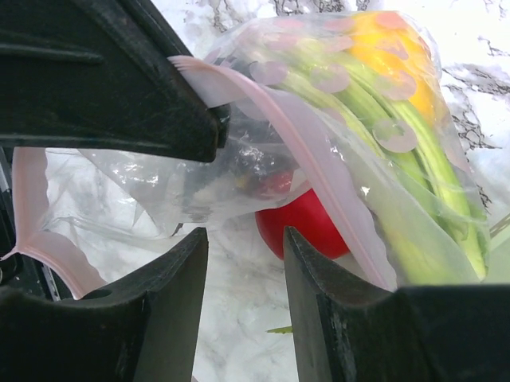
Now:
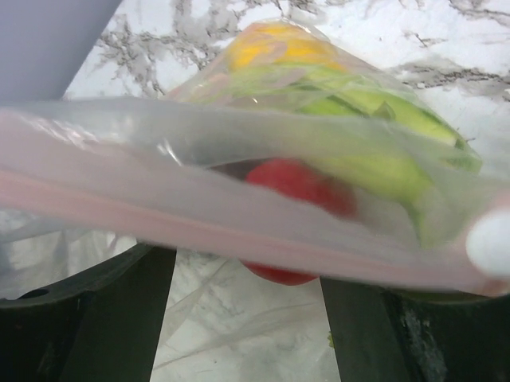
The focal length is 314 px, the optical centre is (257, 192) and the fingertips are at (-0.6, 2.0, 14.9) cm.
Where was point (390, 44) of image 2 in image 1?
[462, 41]
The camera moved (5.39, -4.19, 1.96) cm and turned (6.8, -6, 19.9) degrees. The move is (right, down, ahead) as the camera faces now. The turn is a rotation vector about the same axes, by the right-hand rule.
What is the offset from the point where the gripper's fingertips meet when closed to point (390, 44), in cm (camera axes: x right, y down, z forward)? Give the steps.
Match in image 1: (462, 41)
Lens distortion: small
With the camera's turn undone = (462, 41) rotated by (-6.8, 6, -19.9) degrees = (437, 11)
Disparity in x = 437 - 390 = 47 px
Pixels from centre = 437 - 257 = 180 px
Depth = (focal length * move right - pixels from centre * move ahead) / disparity = (314 * 5.39 - 180 * 1.96) / 47 = (1692.46 - 352.8) / 47 = 1339.66 / 47 = 28.5 cm
Right of the camera ≈ 12.2 cm
Down from the camera ≈ -13.6 cm
Offset = (right, down, depth) - fingertips = (12.2, -13.6, 28.5) - (-0.6, 2.0, 14.9) = (12.8, -15.6, 13.6) cm
Is that point where the fingertips would close? no
